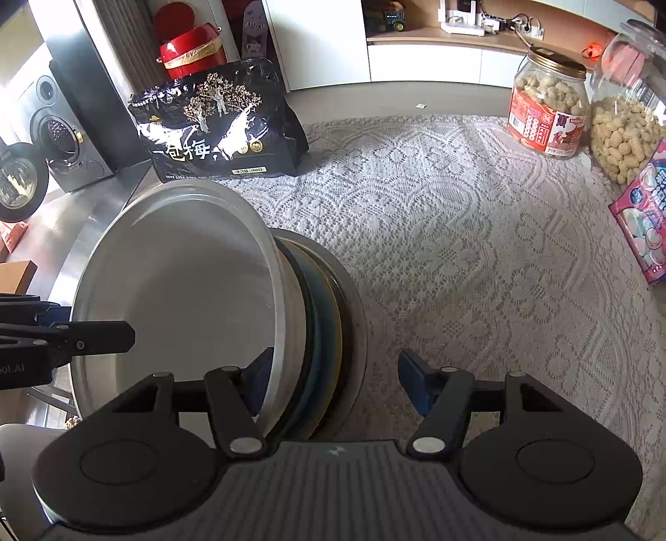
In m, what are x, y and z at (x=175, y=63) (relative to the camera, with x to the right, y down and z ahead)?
(-0.654, -0.873, 0.893)

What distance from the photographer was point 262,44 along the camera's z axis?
1.342 metres

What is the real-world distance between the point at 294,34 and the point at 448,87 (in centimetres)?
80.8

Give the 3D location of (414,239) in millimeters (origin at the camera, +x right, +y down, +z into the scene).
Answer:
(76, -39, 299)

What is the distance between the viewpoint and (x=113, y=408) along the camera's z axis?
5.8 centimetres

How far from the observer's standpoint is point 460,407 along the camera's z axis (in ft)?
0.230

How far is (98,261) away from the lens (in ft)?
0.429

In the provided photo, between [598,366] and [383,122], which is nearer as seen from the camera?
[598,366]

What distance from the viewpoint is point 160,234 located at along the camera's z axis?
0.141 meters

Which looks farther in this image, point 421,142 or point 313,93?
point 313,93

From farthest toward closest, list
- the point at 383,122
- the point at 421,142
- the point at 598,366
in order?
the point at 383,122 > the point at 421,142 > the point at 598,366

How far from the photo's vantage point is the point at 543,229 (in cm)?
28.2

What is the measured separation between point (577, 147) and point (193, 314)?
517mm

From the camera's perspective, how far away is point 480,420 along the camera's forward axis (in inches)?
7.63

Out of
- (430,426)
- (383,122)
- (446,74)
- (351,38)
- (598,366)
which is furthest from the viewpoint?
(446,74)

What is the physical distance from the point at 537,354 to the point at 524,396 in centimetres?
18.5

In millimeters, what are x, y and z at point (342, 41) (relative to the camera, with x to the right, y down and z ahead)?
(25, -1149, 1175)

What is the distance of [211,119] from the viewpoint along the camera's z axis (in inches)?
12.39

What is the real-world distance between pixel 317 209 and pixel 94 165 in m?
1.761

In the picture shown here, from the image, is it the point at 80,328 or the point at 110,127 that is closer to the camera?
the point at 80,328

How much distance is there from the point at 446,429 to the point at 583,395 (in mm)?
235

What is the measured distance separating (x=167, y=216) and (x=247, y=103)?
0.239 metres

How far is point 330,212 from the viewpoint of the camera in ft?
1.091
